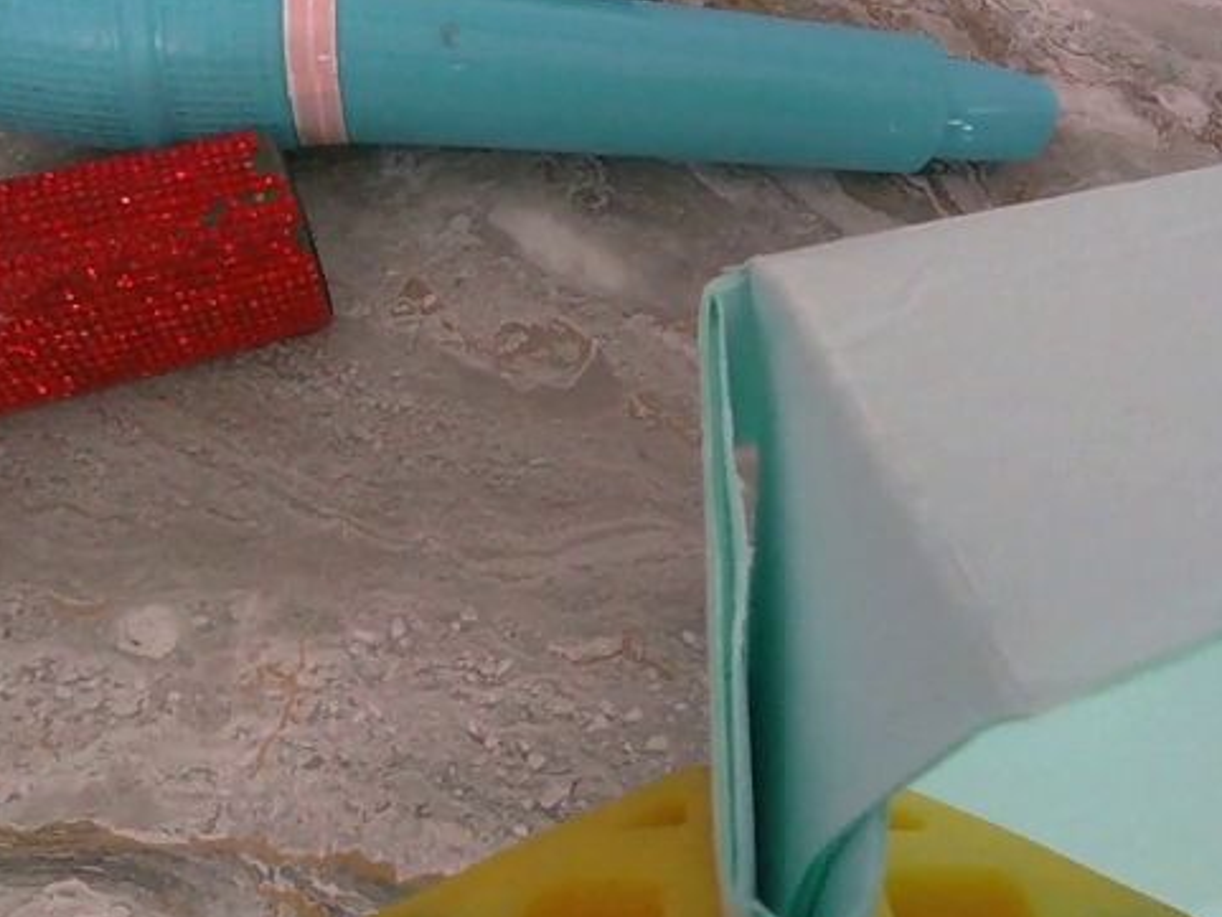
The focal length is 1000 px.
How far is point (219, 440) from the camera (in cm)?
19.9
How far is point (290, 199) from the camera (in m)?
0.176
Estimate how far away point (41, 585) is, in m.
0.184
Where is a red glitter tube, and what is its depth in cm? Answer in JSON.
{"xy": [87, 278], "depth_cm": 16.5}
